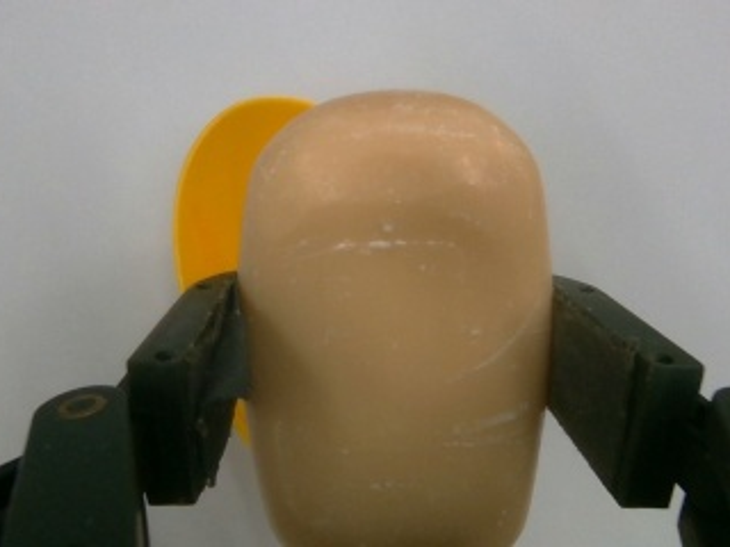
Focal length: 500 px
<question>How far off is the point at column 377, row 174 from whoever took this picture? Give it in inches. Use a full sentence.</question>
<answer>In this image, the depth of the point at column 377, row 174 is roughly 3 in.</answer>
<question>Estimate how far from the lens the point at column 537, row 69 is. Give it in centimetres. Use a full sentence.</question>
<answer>Measured from the camera, the point at column 537, row 69 is 21 cm away.</answer>
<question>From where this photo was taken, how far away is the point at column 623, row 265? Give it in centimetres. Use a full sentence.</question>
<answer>The point at column 623, row 265 is at a depth of 20 cm.</answer>
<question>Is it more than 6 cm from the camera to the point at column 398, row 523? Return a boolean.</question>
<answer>true</answer>
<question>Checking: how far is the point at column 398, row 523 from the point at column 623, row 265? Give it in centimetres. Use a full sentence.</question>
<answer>The 3D distance between the point at column 398, row 523 and the point at column 623, row 265 comes to 16 cm.</answer>
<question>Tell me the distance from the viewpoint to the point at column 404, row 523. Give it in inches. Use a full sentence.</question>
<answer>The distance between the lens and the point at column 404, row 523 is 3 in.</answer>
